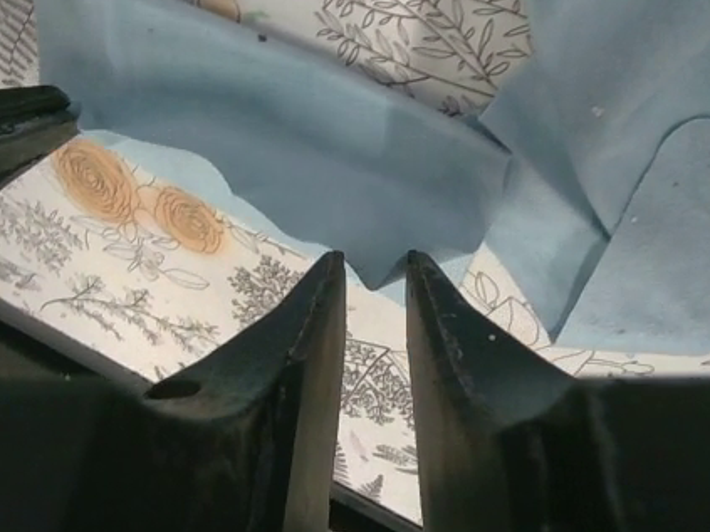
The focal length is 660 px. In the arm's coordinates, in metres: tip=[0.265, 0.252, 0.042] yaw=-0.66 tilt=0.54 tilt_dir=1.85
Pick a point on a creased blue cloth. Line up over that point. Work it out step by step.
Creased blue cloth: pixel (650, 172)
Going straight down, the gripper lands at: (417, 209)
Error right in the image ≈ 0.052 m
Error up in the image ≈ 0.025 m
Image right, in the arm's axes = (cos(yaw), sin(yaw)) = (cos(-0.66), sin(-0.66)) = (0.790, -0.613)
Image up, in the arm's axes = (-sin(yaw), cos(yaw)) = (0.613, 0.790)
Move = error right * image right + error up * image up = 0.052 * (0.790, -0.613) + 0.025 * (0.613, 0.790) = (0.056, -0.012) m
Target = tip + move = (0.265, 0.252) + (0.056, -0.012) = (0.321, 0.240) m
Length of the move = sqrt(0.056^2 + (-0.012)^2) = 0.057 m
Lined up before the move (within 0.02 m)? 0.057 >= 0.02, so no
